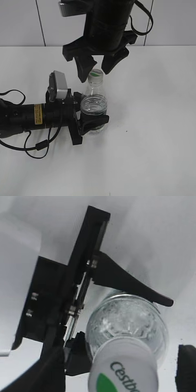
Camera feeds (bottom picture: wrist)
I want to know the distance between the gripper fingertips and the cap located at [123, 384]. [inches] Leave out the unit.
0.3
